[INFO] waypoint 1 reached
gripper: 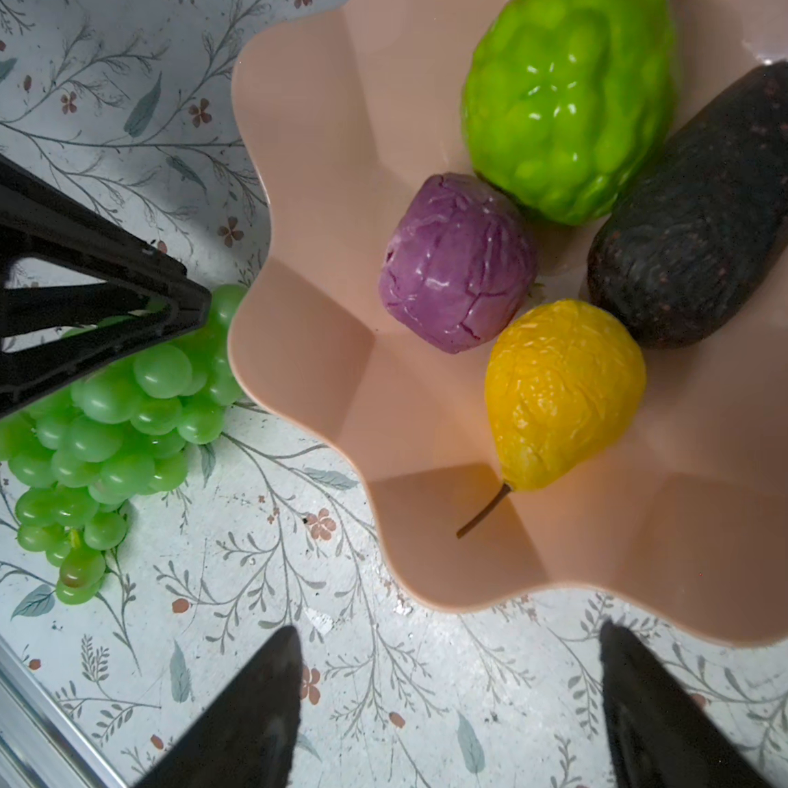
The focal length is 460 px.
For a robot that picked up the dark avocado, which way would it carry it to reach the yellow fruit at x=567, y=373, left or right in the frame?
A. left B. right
A
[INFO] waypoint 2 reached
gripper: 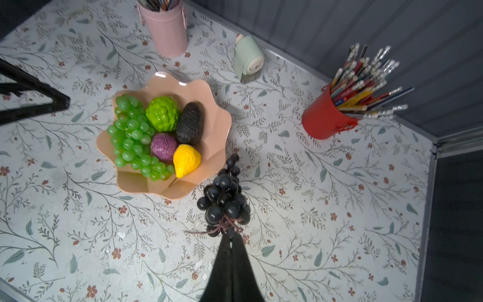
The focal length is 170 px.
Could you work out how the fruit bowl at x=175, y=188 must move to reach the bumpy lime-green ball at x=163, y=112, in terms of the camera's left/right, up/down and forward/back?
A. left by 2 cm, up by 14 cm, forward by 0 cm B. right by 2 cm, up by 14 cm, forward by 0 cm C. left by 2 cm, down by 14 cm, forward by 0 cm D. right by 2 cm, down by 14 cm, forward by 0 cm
A
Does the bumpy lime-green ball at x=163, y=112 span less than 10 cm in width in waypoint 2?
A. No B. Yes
B
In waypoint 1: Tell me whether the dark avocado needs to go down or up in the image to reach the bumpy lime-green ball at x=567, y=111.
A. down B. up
B
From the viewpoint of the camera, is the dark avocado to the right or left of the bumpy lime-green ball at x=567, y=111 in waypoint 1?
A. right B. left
A
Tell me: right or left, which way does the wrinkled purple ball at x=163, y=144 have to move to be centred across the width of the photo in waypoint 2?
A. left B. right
B
